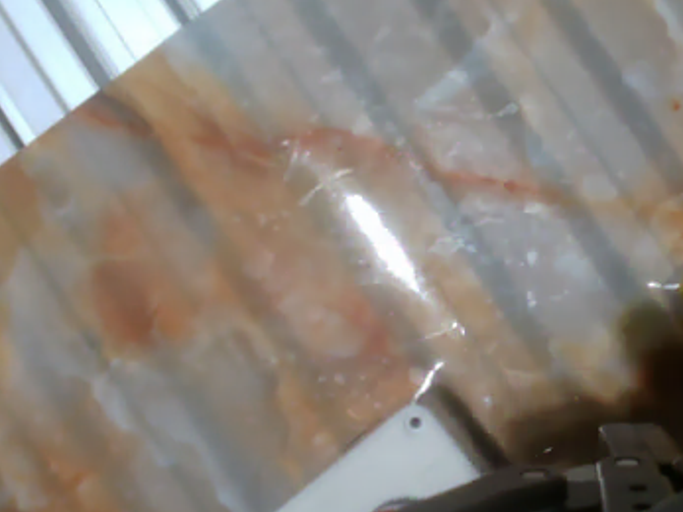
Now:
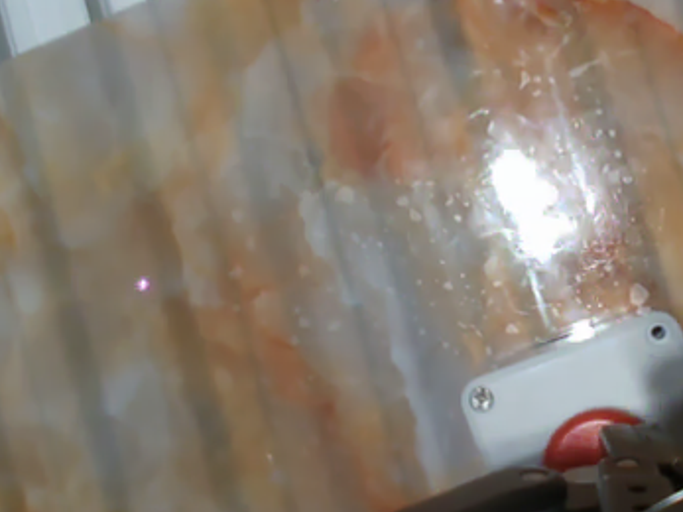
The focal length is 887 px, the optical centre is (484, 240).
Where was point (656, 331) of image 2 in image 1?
[415, 421]
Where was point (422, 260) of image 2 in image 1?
[219, 404]
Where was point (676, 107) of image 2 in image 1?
[398, 207]
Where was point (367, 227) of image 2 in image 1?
[161, 390]
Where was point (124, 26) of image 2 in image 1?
out of view
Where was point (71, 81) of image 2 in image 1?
out of view
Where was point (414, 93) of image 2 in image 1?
[168, 259]
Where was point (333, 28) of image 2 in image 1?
[76, 222]
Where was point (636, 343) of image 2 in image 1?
[397, 440]
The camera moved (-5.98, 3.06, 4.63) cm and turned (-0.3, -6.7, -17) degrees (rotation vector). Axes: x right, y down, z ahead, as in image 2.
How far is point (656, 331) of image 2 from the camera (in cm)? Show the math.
Match in image 1: (415, 421)
Lens distortion: small
With the camera's turn undone = (415, 421) rotated by (0.3, 6.7, 17) degrees = (468, 403)
Disparity in x = 468 - 656 = -188 px
Pixels from centre = 468 - 484 = -16 px
Depth = (focal length * move right - pixels from centre * move ahead) / disparity = (887 * (-5.98) - (-16) * 4.63) / (-188) = (-5304.26 - (-74.08)) / (-188) = -5230.18 / (-188) = 27.8 cm
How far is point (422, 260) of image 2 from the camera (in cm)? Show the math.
Match in image 1: (219, 404)
Lens distortion: small
With the camera's turn undone = (219, 404) rotated by (0.3, 6.7, 17) degrees = (293, 327)
Disparity in x = 293 - 422 = -129 px
Pixels from centre = 293 - 484 = -191 px
Depth = (focal length * move right - pixels from centre * move ahead) / disparity = (887 * (-5.98) - (-191) * 4.63) / (-129) = (-5304.26 - (-884.33)) / (-129) = -4419.93 / (-129) = 34.3 cm
